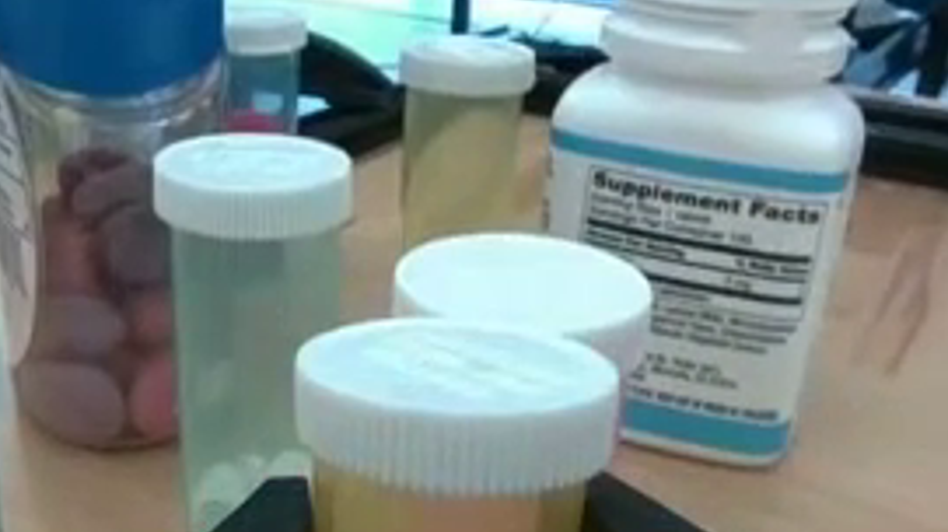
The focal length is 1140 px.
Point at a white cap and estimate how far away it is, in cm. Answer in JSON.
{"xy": [446, 407], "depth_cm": 8.4}
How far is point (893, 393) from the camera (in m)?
0.23
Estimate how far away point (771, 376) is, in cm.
19.0
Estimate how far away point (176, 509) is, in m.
0.19
